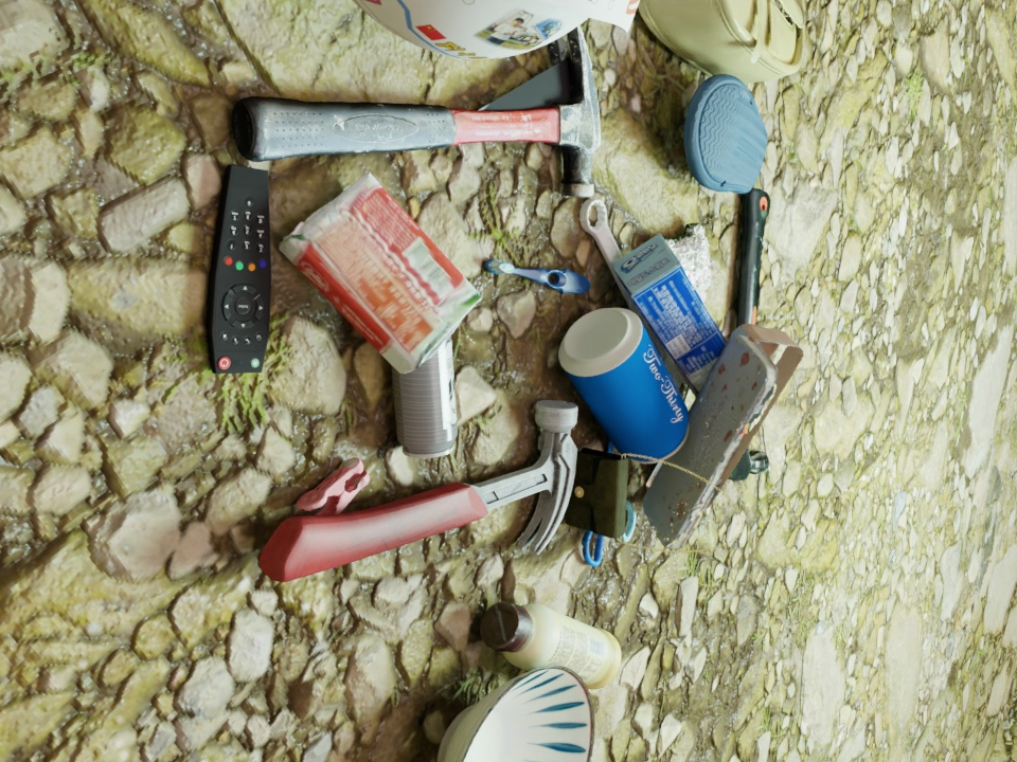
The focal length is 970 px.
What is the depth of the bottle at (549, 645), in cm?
86.2
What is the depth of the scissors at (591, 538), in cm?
94.6
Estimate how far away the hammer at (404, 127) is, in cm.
69.2
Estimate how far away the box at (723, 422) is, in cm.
94.3
